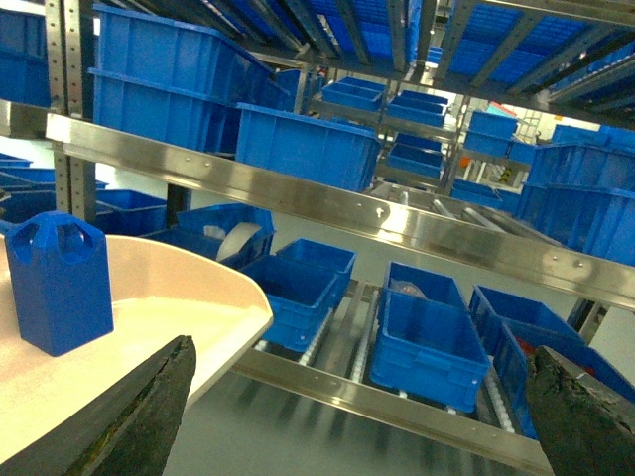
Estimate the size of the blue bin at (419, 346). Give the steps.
Real size ≈ 32.6 cm
Edges: (377, 333), (488, 368)
Apparent size = √((488 - 377)² + (368 - 333)²) = 116 px
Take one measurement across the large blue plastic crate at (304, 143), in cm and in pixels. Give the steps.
Real size ≈ 14.9 cm
Edges: (297, 176), (311, 118)
Apparent size = √((311 - 297)² + (176 - 118)²) = 60 px
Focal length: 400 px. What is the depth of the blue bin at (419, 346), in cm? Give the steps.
Depth = focal length × real size / apparent size = 400 × 32.6 / 116 = 112.4 cm
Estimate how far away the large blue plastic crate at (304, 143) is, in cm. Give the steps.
Depth = focal length × real size / apparent size = 400 × 14.9 / 60 = 99.3 cm
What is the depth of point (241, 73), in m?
1.20
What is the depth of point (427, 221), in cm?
95.6
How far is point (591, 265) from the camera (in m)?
0.90
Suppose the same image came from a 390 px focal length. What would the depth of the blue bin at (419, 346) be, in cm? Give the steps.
Depth = focal length × real size / apparent size = 390 × 32.6 / 116 = 109.6 cm
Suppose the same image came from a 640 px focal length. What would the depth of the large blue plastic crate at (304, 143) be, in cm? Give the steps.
Depth = focal length × real size / apparent size = 640 × 14.9 / 60 = 158.9 cm
